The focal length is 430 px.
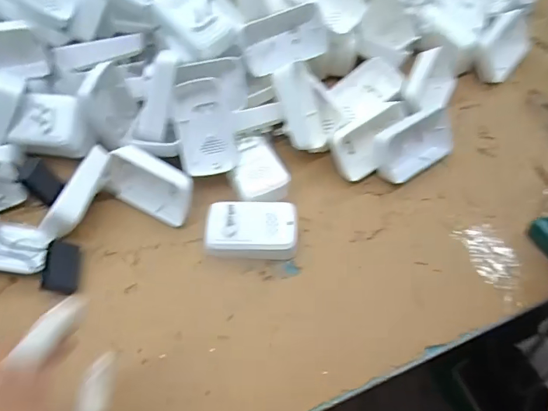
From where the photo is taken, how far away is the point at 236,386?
38.0 cm

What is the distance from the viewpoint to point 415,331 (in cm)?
41.1

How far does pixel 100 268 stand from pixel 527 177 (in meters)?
0.477

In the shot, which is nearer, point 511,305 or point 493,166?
point 511,305

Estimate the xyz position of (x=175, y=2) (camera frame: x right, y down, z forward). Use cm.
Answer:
(-10.7, -22.2, 47.3)

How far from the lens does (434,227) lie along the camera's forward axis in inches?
18.30

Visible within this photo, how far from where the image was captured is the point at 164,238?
454mm

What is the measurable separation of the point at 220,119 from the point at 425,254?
25.6 cm

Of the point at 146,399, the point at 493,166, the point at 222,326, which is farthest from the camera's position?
the point at 493,166

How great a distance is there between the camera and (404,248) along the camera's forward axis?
45.3 cm

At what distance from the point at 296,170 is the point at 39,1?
0.342 metres

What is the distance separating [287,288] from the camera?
43.1 centimetres

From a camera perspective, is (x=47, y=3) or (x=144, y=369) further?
(x=47, y=3)

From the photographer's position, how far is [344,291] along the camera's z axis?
0.433 meters

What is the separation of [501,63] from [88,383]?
58.3cm

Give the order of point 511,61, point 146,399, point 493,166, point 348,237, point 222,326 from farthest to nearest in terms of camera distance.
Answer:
1. point 511,61
2. point 493,166
3. point 348,237
4. point 222,326
5. point 146,399

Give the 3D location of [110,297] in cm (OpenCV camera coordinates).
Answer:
(-15.9, 8.9, 41.2)

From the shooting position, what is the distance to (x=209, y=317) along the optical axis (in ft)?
1.344

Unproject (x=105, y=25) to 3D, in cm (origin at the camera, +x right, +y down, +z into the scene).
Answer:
(-19.7, -20.9, 50.2)

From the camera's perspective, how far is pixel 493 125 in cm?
54.6

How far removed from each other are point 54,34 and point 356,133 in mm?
358

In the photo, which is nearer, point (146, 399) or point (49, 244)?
point (146, 399)

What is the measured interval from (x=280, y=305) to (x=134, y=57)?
0.333 meters
